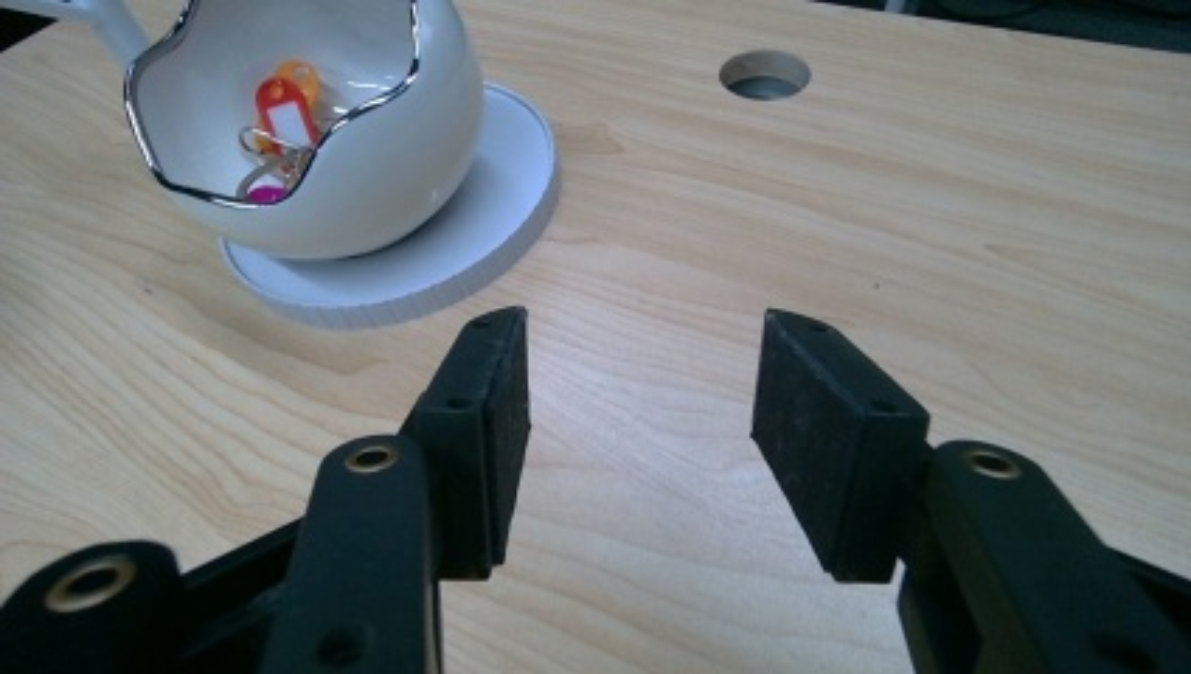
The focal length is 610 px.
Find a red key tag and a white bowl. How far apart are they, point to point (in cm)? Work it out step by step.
Red key tag: pixel (282, 108), depth ≈ 28.3 cm
White bowl: pixel (386, 49), depth ≈ 27.8 cm
Difference across the image ≈ 5.6 cm
Depth difference = 28.3 − 27.8 = 0.5 cm
Straight-line distance = √(difference across the image² + depth difference²) = √(5.6² + 0.5²) = 5.6 cm
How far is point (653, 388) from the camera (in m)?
0.233
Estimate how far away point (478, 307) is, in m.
0.265
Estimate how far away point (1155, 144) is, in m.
0.278
